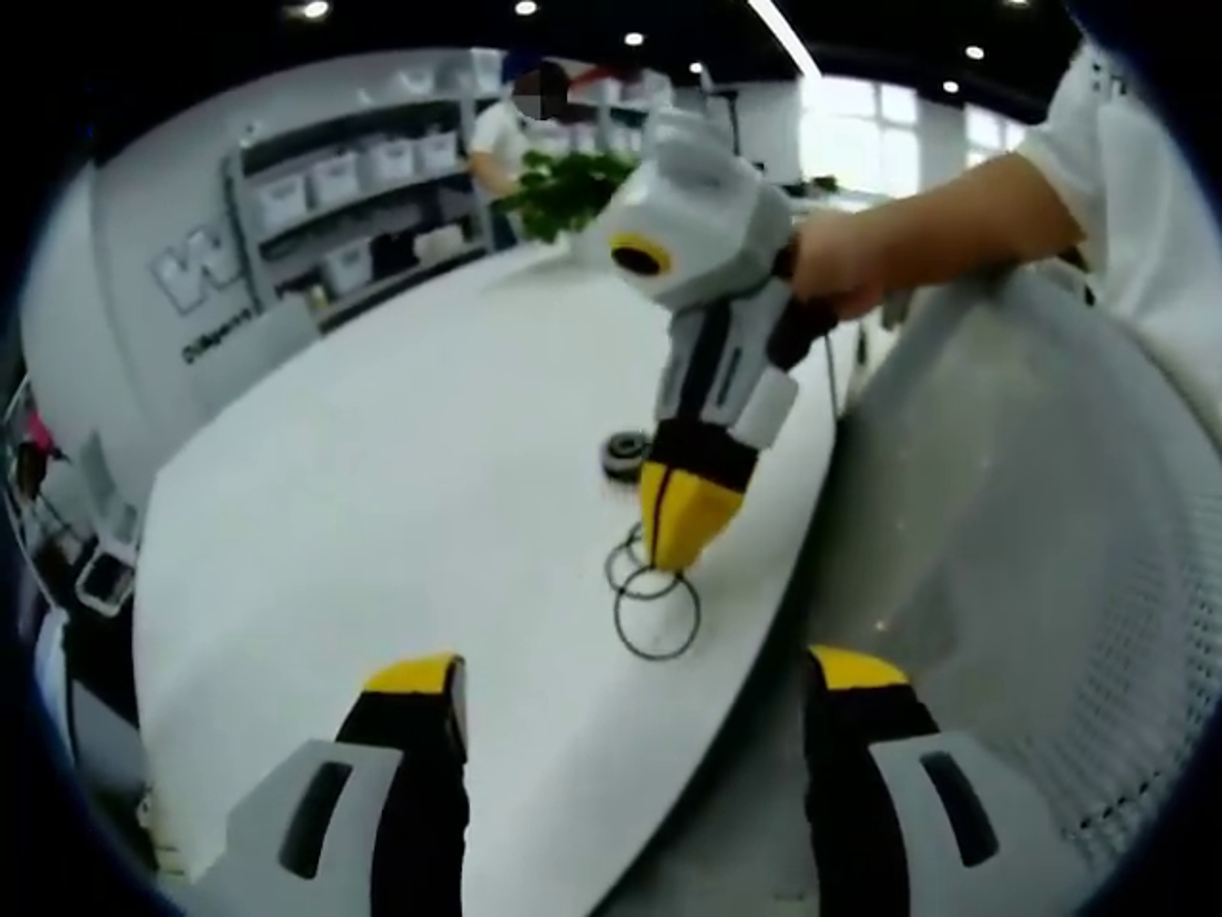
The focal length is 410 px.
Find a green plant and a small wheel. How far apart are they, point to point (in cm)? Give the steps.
Green plant: pixel (566, 191), depth ≈ 71.2 cm
Small wheel: pixel (625, 449), depth ≈ 28.4 cm
Offset in the image plane ≈ 59.0 cm
Depth offset = 71.2 - 28.4 = 42.8 cm
Straight-line distance = sqrt(offset in the image plane^2 + depth offset^2) = sqrt(59.0^2 + 42.8^2) = 72.9 cm
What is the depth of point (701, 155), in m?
0.12
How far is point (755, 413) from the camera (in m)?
0.15
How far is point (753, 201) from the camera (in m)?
0.13
